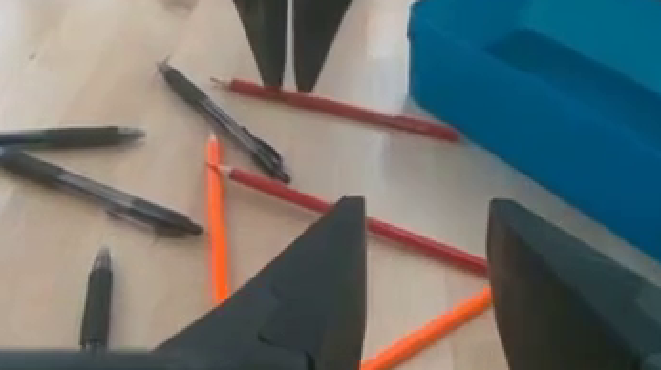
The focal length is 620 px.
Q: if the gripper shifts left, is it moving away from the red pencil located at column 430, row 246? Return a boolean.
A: true
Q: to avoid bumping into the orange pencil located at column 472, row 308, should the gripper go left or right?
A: left
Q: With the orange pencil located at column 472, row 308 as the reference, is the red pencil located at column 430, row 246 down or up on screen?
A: up
